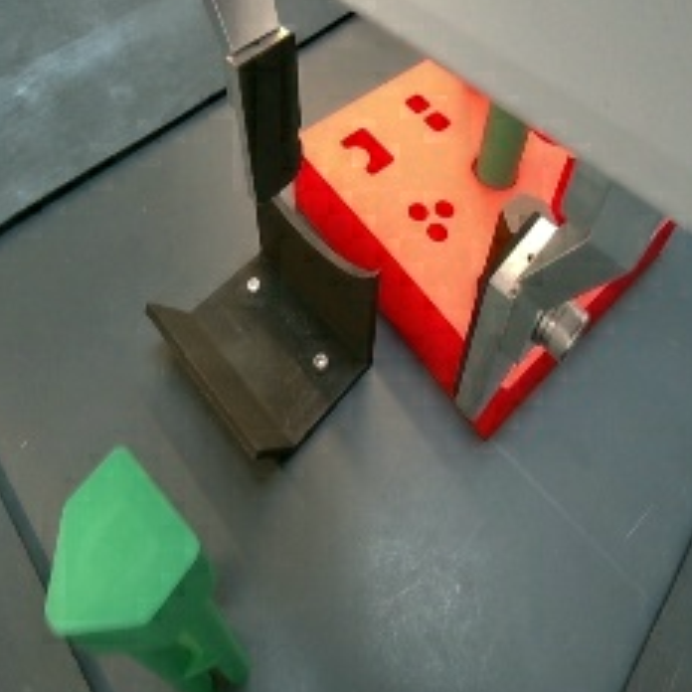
Can you tell how far the point at (168,76) is from the camera?
A: 91.7 cm
B: 45.9 cm
Answer:
B
Does the point at (228,195) lie beyond 100 cm of the camera?
A: Yes
B: No
Answer:
B
How much extra distance from the camera does the point at (302,275) have compared with the point at (672,589)?
A: 12.1 cm
B: 7.9 cm
C: 5.2 cm
D: 18.5 cm
Answer:
B
What's the range from the camera to the point at (308,46)?
A: 85.4 cm
B: 33.9 cm
C: 21.4 cm
D: 53.8 cm
Answer:
D
